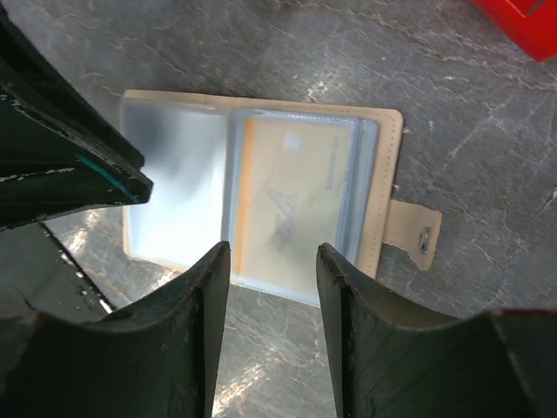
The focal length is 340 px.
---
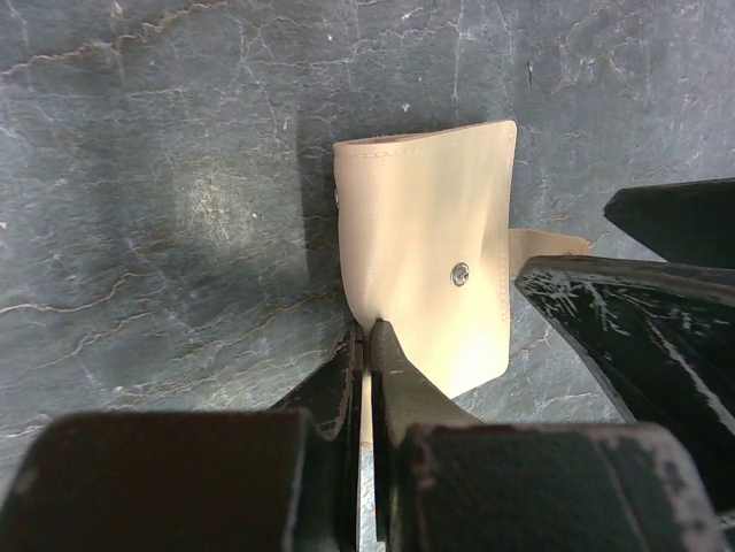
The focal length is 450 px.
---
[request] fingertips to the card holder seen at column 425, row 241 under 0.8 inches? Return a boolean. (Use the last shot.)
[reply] False
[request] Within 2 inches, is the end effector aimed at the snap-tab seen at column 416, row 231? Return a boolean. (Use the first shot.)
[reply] False
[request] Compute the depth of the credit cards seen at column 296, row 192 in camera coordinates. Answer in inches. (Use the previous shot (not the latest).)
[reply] About 6.6 inches
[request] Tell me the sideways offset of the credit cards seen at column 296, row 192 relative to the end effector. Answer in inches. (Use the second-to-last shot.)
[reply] Right: 0.5 inches
